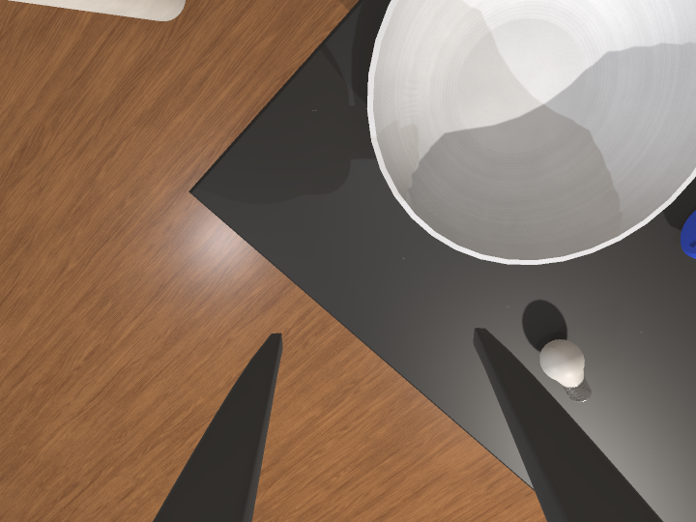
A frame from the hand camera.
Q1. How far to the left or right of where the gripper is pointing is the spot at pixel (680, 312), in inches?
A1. 9.1 inches right

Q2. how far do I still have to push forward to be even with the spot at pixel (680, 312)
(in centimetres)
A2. 16.1 centimetres

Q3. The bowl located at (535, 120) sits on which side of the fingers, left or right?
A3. right

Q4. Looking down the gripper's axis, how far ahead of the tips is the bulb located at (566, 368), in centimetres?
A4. 13.4 centimetres

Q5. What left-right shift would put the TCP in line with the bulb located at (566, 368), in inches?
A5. 5.6 inches right

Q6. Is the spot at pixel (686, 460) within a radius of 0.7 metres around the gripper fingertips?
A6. yes

